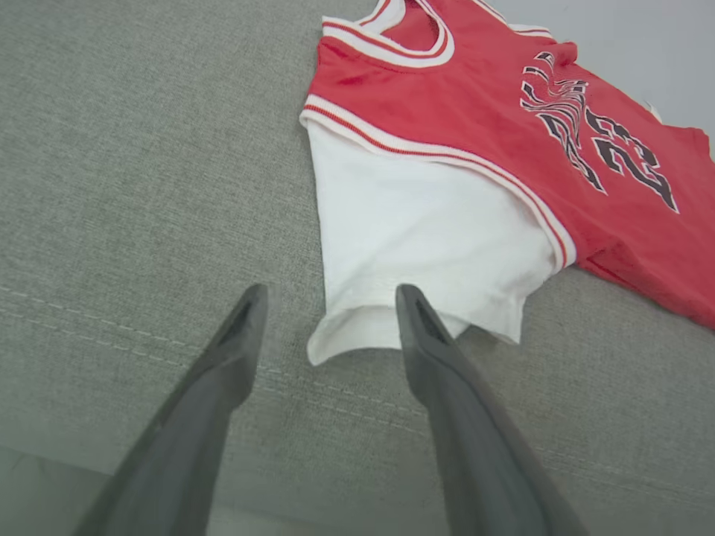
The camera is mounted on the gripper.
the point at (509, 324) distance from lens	6.4 inches.
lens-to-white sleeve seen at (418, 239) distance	6.5 inches.
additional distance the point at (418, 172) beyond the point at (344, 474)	1.2 inches.
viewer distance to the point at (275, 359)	5.7 inches.
